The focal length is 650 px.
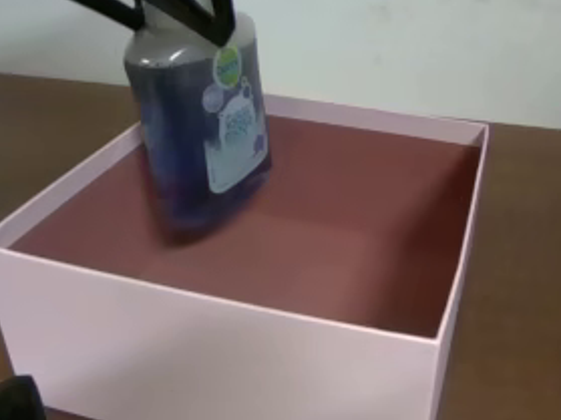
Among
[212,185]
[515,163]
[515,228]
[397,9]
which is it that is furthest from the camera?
[397,9]

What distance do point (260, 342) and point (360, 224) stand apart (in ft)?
0.665

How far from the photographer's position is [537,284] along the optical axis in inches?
15.52

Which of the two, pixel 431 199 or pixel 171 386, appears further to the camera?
pixel 431 199

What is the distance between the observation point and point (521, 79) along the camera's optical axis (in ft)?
1.883

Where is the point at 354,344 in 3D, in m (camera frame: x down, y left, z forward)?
(0.048, -0.027, 0.235)

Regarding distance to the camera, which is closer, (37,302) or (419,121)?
(37,302)

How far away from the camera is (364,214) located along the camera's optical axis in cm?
43.3

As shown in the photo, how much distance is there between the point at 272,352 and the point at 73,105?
1.514 feet

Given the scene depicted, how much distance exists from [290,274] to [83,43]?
1.307 feet

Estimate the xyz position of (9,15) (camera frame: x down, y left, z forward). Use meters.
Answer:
(-0.199, 0.272, 0.686)

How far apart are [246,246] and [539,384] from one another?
0.201 meters

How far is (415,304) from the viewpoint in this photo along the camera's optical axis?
38.0cm

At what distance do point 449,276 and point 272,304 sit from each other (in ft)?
0.362

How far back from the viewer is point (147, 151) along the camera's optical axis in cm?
37.8

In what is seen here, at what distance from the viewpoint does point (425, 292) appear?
1.273 feet

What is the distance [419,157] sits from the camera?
39.5 cm

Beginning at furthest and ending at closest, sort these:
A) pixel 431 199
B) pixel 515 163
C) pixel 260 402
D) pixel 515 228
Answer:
pixel 515 163 > pixel 515 228 > pixel 431 199 > pixel 260 402

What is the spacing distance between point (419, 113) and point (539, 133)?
11.5 centimetres

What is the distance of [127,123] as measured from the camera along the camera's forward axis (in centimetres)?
61.0

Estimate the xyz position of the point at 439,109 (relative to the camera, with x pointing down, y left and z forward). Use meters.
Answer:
(-0.097, -0.154, 0.613)

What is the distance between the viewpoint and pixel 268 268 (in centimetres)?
41.6

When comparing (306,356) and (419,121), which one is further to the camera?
(419,121)
